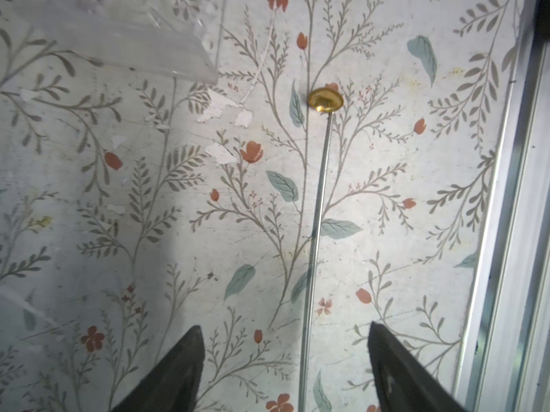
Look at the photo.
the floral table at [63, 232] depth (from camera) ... 14 centimetres
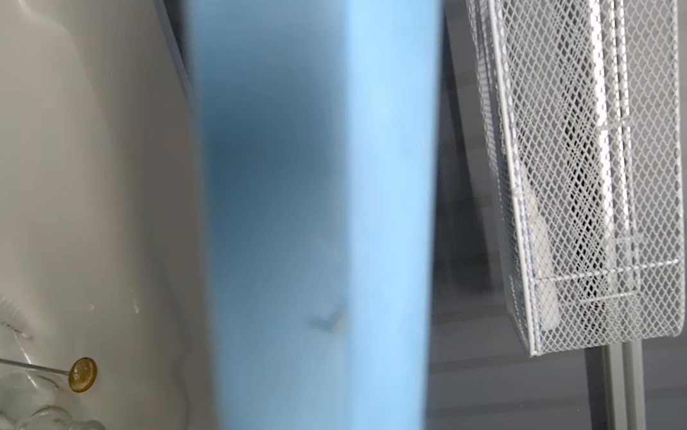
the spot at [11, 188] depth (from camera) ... 27 centimetres
